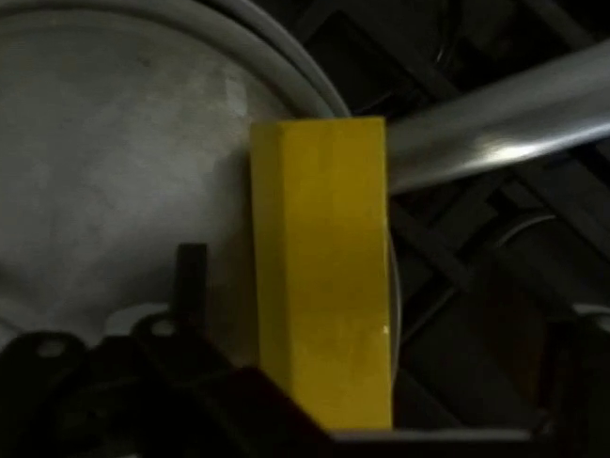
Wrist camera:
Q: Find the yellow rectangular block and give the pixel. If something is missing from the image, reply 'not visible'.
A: (330,260)
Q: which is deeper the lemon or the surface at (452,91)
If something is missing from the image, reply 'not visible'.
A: not visible
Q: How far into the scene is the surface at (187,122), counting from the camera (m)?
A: Roughly 0.188m from the viewpoint.
